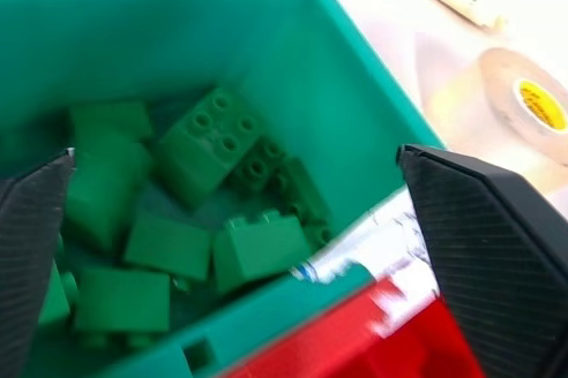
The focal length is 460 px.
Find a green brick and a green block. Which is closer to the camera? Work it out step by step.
Green brick: at (119, 300), depth ≈ 14.8 cm
Green block: at (162, 244), depth ≈ 16.8 cm
Comparison: 14.8 < 16.8
Closer: green brick
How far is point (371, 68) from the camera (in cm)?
18.9
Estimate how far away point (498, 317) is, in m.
0.07
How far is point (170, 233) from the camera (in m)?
0.17
